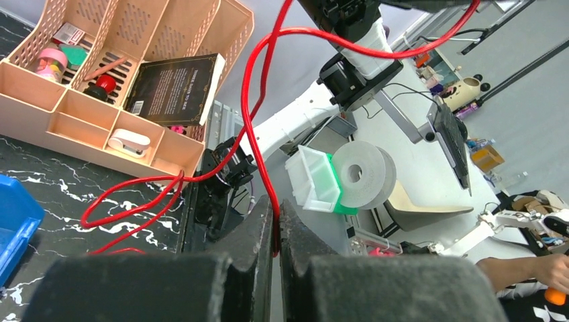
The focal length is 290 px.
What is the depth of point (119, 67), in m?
0.67
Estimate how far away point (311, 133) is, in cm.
89.0
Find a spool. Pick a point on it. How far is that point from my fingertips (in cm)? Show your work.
Where the fingertips would meet: at (274, 198), depth ≈ 14.9 cm
Spool: at (364, 164), depth ≈ 84.0 cm
Ahead = object depth - fingertip depth = 84.0 - 14.9 = 69.1 cm
Right of the fingertips ≈ 25.0 cm
Down from the fingertips ≈ -1.5 cm
Total distance = √(ahead² + right² + down²) = √(69.1² + 25.0² + (-1.5)²) = 73.5 cm
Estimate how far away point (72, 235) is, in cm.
43.1
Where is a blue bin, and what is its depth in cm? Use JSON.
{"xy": [22, 212], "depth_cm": 36.0}
